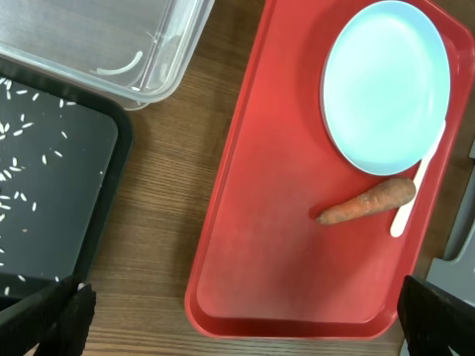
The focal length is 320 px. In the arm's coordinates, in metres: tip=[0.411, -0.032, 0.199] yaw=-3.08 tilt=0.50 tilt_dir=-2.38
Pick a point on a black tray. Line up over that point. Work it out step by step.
Black tray: at (59, 231)
Going straight down, the gripper lands at: (154, 184)
Offset right in the image: about -0.076 m
Offset up in the image: about -0.034 m
Image right, in the arm's axes = (cos(yaw), sin(yaw)) = (cos(-3.08), sin(-3.08)) = (-0.998, -0.062)
Image up, in the arm's axes = (-sin(yaw), cos(yaw)) = (0.062, -0.998)
Move = offset right * image right + offset up * image up = -0.076 * (-0.998, -0.062) + (-0.034) * (0.062, -0.998) = (0.074, 0.039) m
New position = tip + move = (0.411, -0.032) + (0.074, 0.039) = (0.485, 0.007) m
Length of the move = sqrt(0.074^2 + 0.039^2) = 0.084 m
Lined up before moving (within 0.02 m)? 0.084 >= 0.02, so no
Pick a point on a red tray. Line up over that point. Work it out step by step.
Red tray: at (295, 278)
Going straight down, the gripper lands at: (154, 184)
Offset right in the image: about 0.150 m
Offset up in the image: about -0.114 m
Image right, in the arm's axes = (cos(yaw), sin(yaw)) = (cos(-3.08), sin(-3.08)) = (-0.998, -0.062)
Image up, in the arm's axes = (-sin(yaw), cos(yaw)) = (0.062, -0.998)
Move = offset right * image right + offset up * image up = 0.150 * (-0.998, -0.062) + (-0.114) * (0.062, -0.998) = (-0.157, 0.104) m
New position = tip + move = (0.411, -0.032) + (-0.157, 0.104) = (0.254, 0.072) m
Length of the move = sqrt((-0.157)^2 + 0.104^2) = 0.188 m
Lined up before moving (within 0.02 m)? 0.188 >= 0.02, so no
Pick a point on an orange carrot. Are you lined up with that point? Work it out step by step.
Orange carrot: at (389, 196)
Going straight down, the gripper lands at: (154, 184)
Offset right in the image: about 0.249 m
Offset up in the image: about -0.020 m
Image right, in the arm's axes = (cos(yaw), sin(yaw)) = (cos(-3.08), sin(-3.08)) = (-0.998, -0.062)
Image up, in the arm's axes = (-sin(yaw), cos(yaw)) = (0.062, -0.998)
Move = offset right * image right + offset up * image up = 0.249 * (-0.998, -0.062) + (-0.020) * (0.062, -0.998) = (-0.250, 0.005) m
New position = tip + move = (0.411, -0.032) + (-0.250, 0.005) = (0.161, -0.027) m
Length of the move = sqrt((-0.250)^2 + 0.005^2) = 0.250 m
Lined up (within 0.02 m)? 0.250 >= 0.02, so no
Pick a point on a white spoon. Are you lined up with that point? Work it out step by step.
White spoon: at (400, 222)
Going straight down, the gripper lands at: (154, 184)
Offset right in the image: about 0.297 m
Offset up in the image: about -0.061 m
Image right, in the arm's axes = (cos(yaw), sin(yaw)) = (cos(-3.08), sin(-3.08)) = (-0.998, -0.062)
Image up, in the arm's axes = (-sin(yaw), cos(yaw)) = (0.062, -0.998)
Move = offset right * image right + offset up * image up = 0.297 * (-0.998, -0.062) + (-0.061) * (0.062, -0.998) = (-0.300, 0.042) m
New position = tip + move = (0.411, -0.032) + (-0.300, 0.042) = (0.111, 0.010) m
Length of the move = sqrt((-0.300)^2 + 0.042^2) = 0.303 m
Lined up (within 0.02 m)? 0.303 >= 0.02, so no
